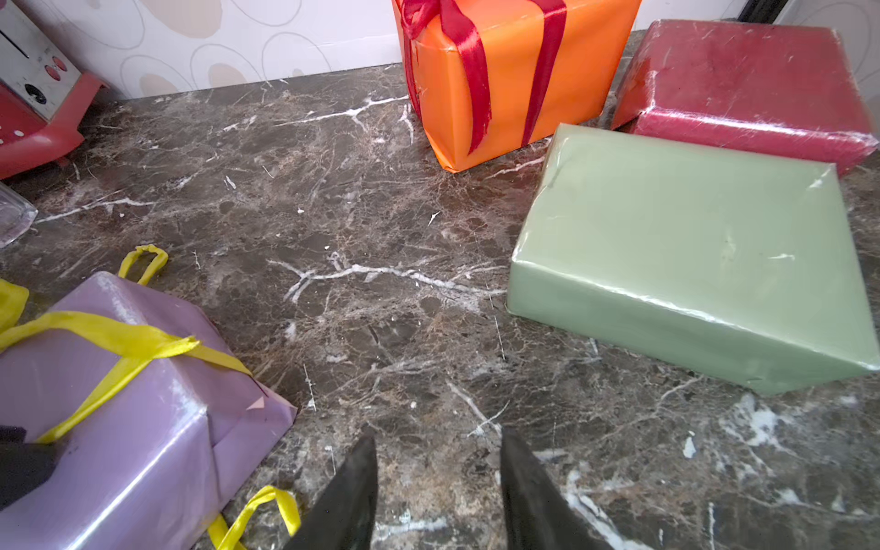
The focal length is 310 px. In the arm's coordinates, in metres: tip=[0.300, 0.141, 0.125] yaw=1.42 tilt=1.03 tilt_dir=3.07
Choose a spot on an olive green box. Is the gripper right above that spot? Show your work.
Olive green box: at (690, 266)
Where the gripper would land: (461, 465)
Gap right in the picture ~ 0.134 m
Gap up in the picture ~ 0.088 m
Picture right, in the arm's axes = (cos(yaw), sin(yaw)) = (cos(1.42), sin(1.42)) = (0.150, 0.989)
Picture up, in the arm's axes = (-sin(yaw), cos(yaw)) = (-0.989, 0.150)
Move = gap right * picture right + gap up * picture up = 0.134 * (0.150, 0.989) + 0.088 * (-0.989, 0.150) = (-0.067, 0.146) m
Target = tip + move = (0.300, 0.141) + (-0.067, 0.146) = (0.233, 0.287) m
Distance to move = sqrt((-0.067)**2 + 0.146**2) = 0.161 m
Lined up (within 0.02 m)? 0.161 >= 0.02, so no
